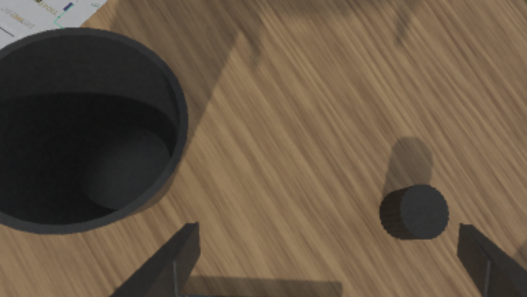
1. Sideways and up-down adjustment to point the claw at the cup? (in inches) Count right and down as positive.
[-4.9, -0.8]
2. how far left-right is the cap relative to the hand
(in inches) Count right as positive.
2.0
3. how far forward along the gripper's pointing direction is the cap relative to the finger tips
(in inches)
3.2
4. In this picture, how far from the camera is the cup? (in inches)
7.4
